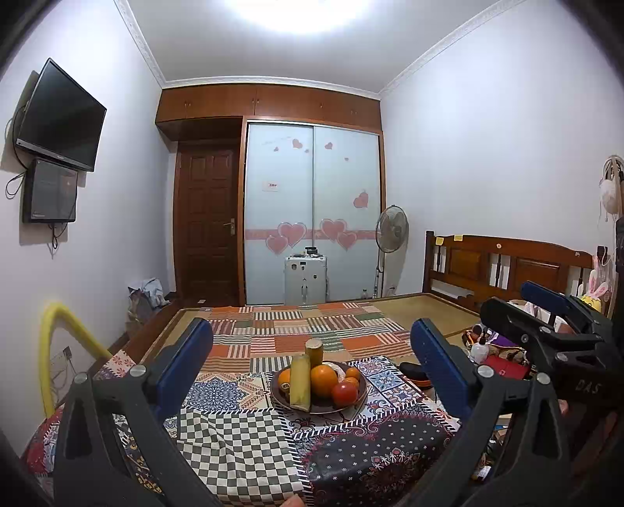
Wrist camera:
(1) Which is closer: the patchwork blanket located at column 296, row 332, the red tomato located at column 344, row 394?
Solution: the red tomato
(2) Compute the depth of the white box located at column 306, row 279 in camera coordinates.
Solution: about 2.04 m
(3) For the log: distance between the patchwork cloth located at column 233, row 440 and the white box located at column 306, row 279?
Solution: about 1.76 m
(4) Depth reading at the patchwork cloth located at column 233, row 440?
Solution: about 0.28 m
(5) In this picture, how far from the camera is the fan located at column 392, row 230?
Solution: about 2.02 m
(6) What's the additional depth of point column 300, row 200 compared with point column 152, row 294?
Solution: about 0.71 m
